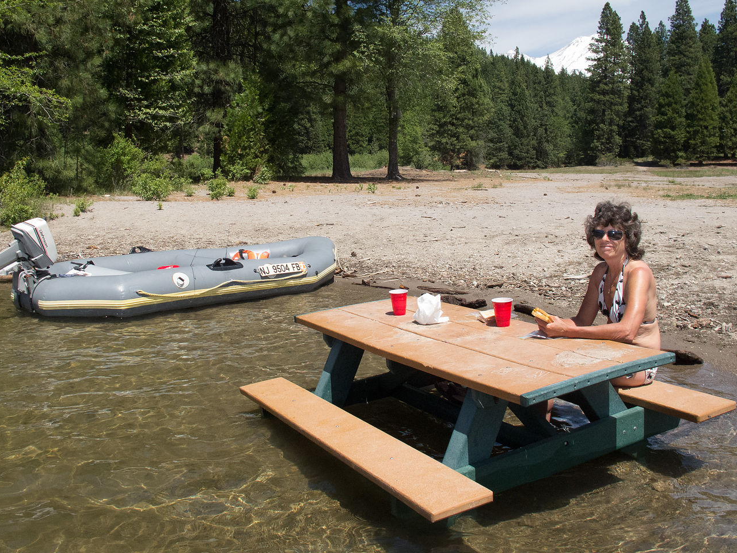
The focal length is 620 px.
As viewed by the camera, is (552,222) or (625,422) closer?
(625,422)

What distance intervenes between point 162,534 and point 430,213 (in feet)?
36.1

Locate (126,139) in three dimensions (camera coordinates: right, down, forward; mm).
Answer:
(-7914, -4469, 19975)

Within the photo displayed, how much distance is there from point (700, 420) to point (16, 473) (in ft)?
12.5

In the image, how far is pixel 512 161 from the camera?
61447 millimetres

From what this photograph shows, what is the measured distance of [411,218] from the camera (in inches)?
503

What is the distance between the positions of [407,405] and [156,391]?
77.9 inches

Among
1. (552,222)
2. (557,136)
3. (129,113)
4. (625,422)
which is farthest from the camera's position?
(557,136)

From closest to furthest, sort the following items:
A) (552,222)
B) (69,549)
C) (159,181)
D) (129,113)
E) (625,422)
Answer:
(69,549) → (625,422) → (552,222) → (159,181) → (129,113)

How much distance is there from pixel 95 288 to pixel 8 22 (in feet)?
42.9

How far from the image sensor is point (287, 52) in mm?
22530

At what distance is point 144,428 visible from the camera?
13.7ft

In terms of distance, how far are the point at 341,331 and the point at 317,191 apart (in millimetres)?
16140

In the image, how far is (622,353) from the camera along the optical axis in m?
2.95

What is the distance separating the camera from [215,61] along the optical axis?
23.3 m

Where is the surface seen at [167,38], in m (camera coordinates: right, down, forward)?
(-6.85, -8.12, 20.89)

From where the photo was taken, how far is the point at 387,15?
2310cm

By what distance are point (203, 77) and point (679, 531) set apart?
23.2m

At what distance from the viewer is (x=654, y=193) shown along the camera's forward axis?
1593cm

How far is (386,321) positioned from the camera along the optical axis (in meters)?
3.92

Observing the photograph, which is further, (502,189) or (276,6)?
(276,6)

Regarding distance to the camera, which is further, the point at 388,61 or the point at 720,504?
the point at 388,61

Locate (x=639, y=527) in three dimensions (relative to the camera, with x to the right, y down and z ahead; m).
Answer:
(1.30, 1.20, 2.98)
